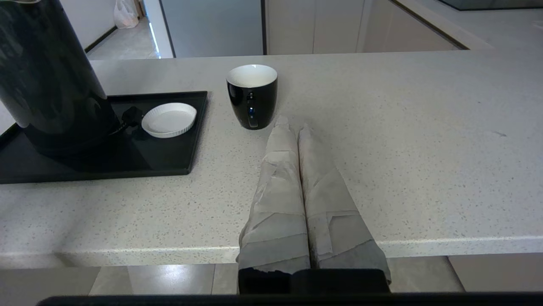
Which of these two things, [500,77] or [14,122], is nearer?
[14,122]

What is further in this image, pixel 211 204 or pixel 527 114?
pixel 527 114

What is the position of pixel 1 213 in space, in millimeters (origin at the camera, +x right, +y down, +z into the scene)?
(-376, 81, 374)

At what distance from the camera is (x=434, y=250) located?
1.110 feet

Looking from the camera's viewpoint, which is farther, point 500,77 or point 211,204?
point 500,77

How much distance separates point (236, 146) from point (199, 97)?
0.623ft

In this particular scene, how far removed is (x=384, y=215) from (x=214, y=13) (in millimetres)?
1728

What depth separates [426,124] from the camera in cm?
51.3

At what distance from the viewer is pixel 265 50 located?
1914mm

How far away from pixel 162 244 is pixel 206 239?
0.05m

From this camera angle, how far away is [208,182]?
41.0cm

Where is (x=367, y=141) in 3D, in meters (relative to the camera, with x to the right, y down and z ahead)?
(0.164, -0.023, 0.478)

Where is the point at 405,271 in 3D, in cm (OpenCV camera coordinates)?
(52.9, 46.8, 109.0)

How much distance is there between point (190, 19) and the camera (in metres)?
1.72

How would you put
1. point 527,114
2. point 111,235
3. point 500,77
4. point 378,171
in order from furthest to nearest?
point 500,77 → point 527,114 → point 378,171 → point 111,235

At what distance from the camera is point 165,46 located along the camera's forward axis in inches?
73.10

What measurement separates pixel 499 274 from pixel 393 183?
756mm

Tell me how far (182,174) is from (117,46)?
349.2cm

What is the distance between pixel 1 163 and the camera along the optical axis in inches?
17.44

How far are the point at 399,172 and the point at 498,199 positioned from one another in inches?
5.21

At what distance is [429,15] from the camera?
1111 mm

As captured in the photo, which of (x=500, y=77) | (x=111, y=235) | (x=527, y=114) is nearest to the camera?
(x=111, y=235)

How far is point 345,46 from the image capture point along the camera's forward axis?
6.597 feet
